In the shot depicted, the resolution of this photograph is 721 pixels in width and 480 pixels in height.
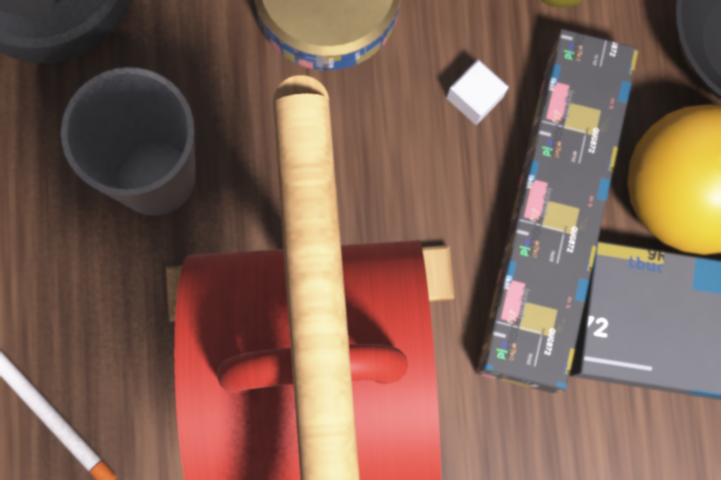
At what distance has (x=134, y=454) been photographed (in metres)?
0.65

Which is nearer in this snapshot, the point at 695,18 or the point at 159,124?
the point at 159,124

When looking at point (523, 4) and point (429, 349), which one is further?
point (523, 4)

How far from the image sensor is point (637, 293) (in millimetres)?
649

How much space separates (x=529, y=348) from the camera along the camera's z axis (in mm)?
635

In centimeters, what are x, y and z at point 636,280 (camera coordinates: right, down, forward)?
(15.2, 2.3, 65.0)

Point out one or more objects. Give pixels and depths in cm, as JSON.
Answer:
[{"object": "cup", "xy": [132, 139], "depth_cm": 66.9}, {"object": "block", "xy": [477, 92], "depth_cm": 67.3}]

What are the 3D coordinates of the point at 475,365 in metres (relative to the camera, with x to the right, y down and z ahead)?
(0.065, 0.071, 0.669)

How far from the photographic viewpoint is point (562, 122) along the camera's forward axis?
65.7 cm

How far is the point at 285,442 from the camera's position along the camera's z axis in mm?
353

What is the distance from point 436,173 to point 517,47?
0.09m

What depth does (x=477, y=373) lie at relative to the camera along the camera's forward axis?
0.66 meters

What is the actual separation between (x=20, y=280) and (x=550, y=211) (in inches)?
11.78

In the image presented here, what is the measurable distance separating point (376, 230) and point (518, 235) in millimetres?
85

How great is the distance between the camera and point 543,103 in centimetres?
66.7

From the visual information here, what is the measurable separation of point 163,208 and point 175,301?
2.07 inches

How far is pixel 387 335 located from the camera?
1.162ft
